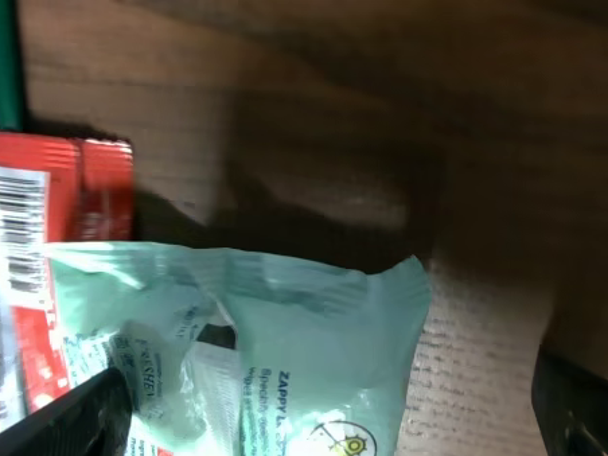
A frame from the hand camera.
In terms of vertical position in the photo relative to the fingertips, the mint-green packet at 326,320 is further up.
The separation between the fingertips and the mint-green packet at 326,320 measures 2.2 cm.
